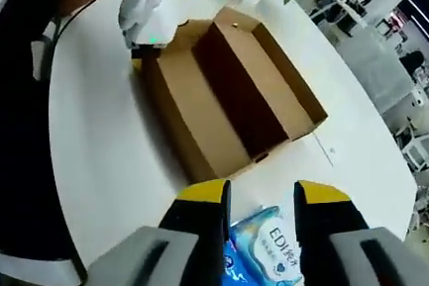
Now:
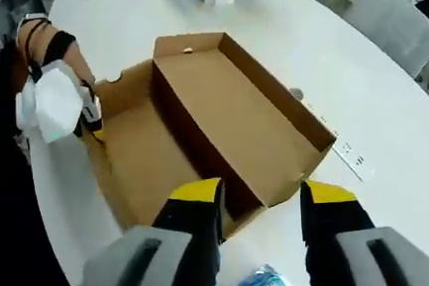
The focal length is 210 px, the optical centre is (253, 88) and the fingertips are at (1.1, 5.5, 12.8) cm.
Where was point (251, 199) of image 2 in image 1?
[276, 133]
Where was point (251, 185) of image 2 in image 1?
[279, 121]
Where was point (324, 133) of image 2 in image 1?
[320, 109]
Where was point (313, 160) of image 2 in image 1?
[311, 126]
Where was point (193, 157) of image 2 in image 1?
[224, 105]
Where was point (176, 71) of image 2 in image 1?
[230, 36]
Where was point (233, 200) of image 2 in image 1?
[252, 142]
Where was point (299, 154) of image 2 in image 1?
[302, 119]
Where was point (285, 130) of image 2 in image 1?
[293, 99]
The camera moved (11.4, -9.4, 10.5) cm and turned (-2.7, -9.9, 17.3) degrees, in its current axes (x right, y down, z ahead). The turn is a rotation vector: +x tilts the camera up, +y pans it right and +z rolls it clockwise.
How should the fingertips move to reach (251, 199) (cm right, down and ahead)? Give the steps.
Match in image 1: (276, 133)
Lens distortion: too large to triangulate
Estimated depth: about 22.5 cm
Right of the camera: about -0.3 cm
Down from the camera: about 13.3 cm
Offset = (right, down, depth) - fingertips = (-0.3, 13.3, 22.5) - (1.1, 5.5, 12.8) = (-1.4, 7.8, 9.7) cm
Would the fingertips close on that exact spot? no
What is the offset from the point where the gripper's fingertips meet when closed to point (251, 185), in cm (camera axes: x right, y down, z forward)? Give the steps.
Match in image 1: (279, 121)
Lens distortion: too large to triangulate
Estimated depth: about 22.3 cm
Right of the camera: about -0.3 cm
Down from the camera: about 11.2 cm
Offset = (right, down, depth) - fingertips = (-0.3, 11.2, 22.3) - (1.1, 5.5, 12.8) = (-1.4, 5.7, 9.5) cm
Would the fingertips close on that exact spot? no
